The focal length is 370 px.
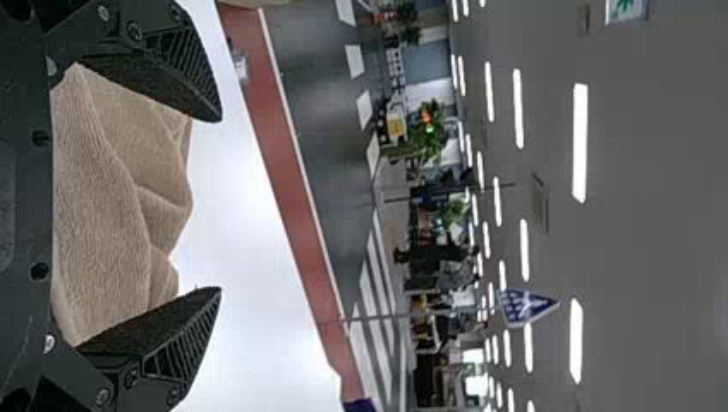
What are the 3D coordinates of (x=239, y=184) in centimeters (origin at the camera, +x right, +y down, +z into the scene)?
(-16.8, -2.7, 50.2)

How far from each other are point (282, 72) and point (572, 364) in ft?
17.064

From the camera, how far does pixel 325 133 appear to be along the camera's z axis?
4226 mm

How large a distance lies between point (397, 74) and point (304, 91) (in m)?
9.025

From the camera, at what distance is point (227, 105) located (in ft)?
1.628

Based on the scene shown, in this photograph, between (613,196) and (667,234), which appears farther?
(613,196)

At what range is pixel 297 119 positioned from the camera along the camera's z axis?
3347 millimetres

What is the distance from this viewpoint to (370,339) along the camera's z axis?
4.919 m

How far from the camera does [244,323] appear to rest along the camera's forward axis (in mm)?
474

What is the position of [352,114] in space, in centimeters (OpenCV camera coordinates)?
(-18.7, -148.5, 611.9)

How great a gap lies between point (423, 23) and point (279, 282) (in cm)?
1297.7

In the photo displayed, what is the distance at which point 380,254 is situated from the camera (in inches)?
263.84

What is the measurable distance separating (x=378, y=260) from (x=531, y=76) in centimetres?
371.2

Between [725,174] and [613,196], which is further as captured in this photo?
[613,196]

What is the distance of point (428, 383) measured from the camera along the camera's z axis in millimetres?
8563

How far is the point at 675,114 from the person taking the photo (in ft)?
8.073

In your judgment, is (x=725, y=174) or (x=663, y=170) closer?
(x=725, y=174)

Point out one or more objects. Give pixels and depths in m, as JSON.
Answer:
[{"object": "towel", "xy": [121, 198], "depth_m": 0.241}]
